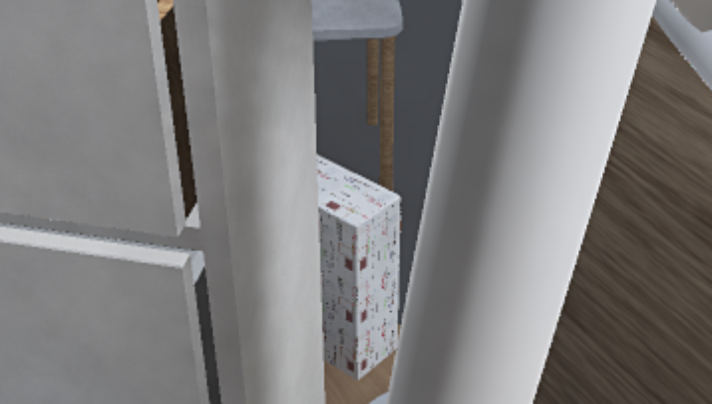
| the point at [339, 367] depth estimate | 916 mm |
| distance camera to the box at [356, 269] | 832 mm |
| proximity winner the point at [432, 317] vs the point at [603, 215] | The point at [432, 317] |
